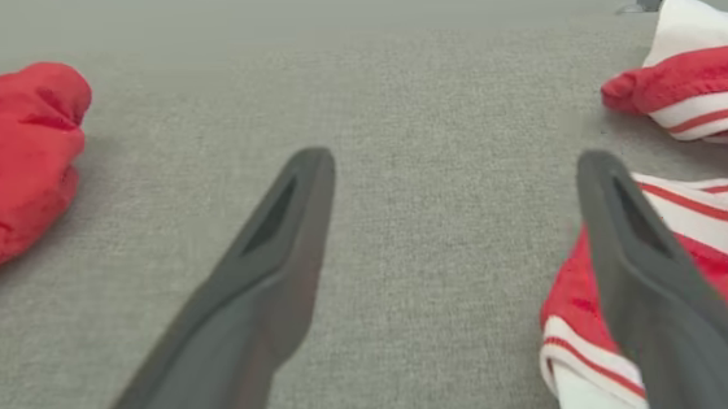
Query: Which of pixel (x=601, y=401) and pixel (x=196, y=390) is the camera farther from? Tell me briefly.
Result: It would be pixel (x=601, y=401).
Query: Straight-line distance, pixel (x=601, y=401) to pixel (x=648, y=156)? Tell me briefly.
Result: I'd say 0.135 m.
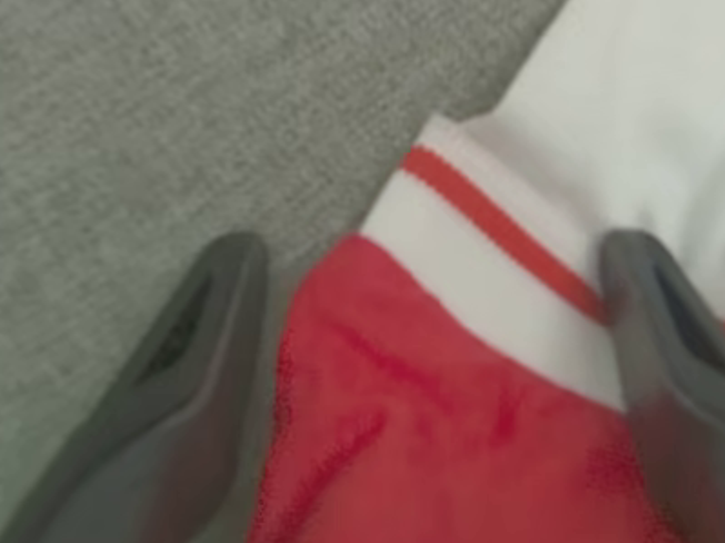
Query: Straight-line distance, pixel (x=60, y=59) to pixel (x=186, y=449)? Tell me briefly.
Result: I'd say 0.049 m.
